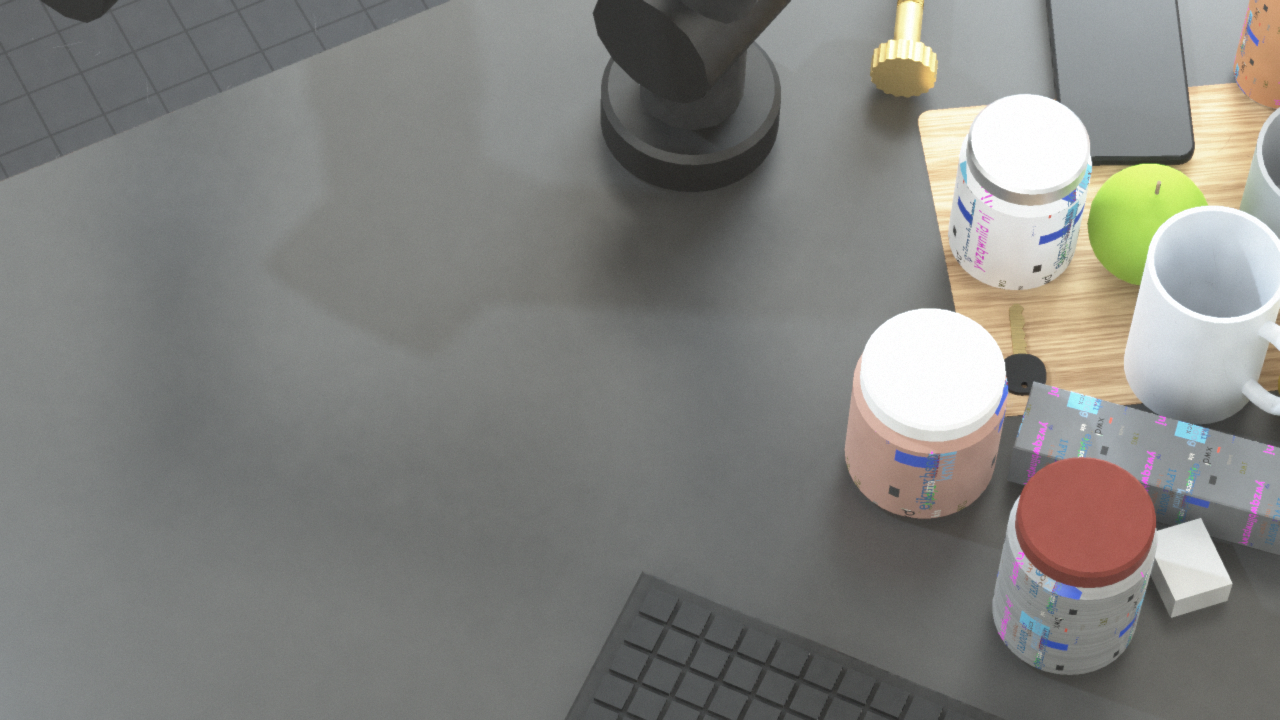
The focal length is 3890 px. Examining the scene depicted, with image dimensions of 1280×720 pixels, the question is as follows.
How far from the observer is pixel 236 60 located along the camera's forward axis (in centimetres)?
340.6

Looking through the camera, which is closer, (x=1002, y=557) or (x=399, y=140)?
(x=1002, y=557)

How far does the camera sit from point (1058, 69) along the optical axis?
227.3cm

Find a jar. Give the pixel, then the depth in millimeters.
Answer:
(1020, 192), 2118 millimeters

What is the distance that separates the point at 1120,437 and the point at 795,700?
0.235m

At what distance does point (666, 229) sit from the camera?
2.218 metres

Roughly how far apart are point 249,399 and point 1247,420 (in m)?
0.553

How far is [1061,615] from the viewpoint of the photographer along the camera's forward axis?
201.1 cm

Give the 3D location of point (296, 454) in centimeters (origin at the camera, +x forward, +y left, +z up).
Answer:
(213.3, 18.8, -5.2)

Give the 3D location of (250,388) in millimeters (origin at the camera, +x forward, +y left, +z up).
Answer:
(2155, 216, -16)

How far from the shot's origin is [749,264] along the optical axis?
7.238 ft

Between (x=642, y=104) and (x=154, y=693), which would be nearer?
(x=154, y=693)

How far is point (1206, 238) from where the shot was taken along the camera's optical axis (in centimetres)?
212.8

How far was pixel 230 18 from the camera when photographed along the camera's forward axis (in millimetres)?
3430

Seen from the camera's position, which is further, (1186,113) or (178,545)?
(1186,113)

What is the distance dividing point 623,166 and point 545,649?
0.314 metres

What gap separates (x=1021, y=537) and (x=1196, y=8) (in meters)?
0.455

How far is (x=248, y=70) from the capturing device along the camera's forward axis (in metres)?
3.401
